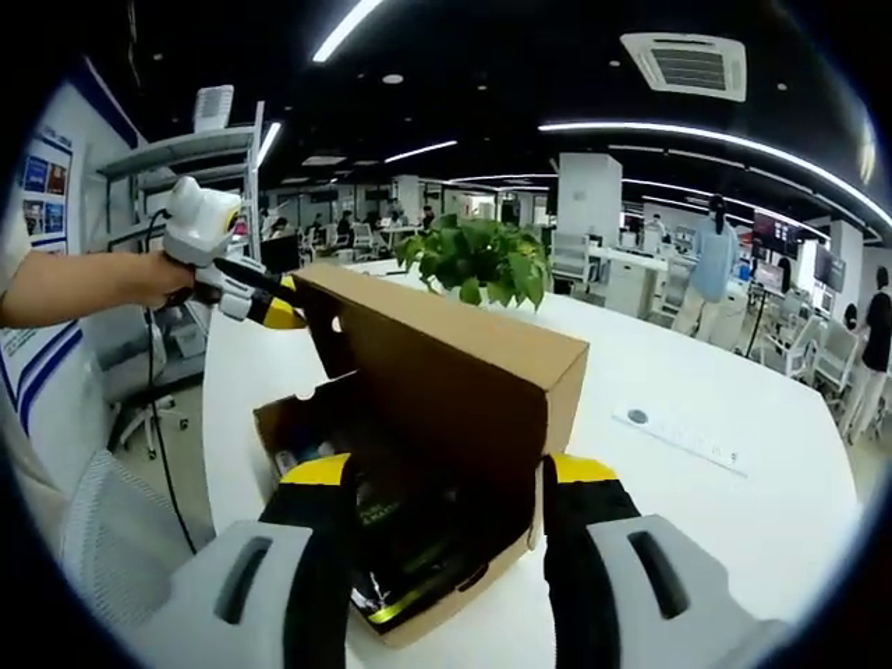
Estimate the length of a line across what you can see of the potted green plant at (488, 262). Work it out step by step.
Actual span ~ 36.9 cm
Opposite edges: (396, 250), (548, 271)
Apparent span = sqrt((548 - 396)**2 + (271 - 250)**2) = 153 px
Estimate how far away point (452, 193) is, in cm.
578.5
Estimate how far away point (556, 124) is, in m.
3.253
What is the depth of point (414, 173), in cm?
576.3
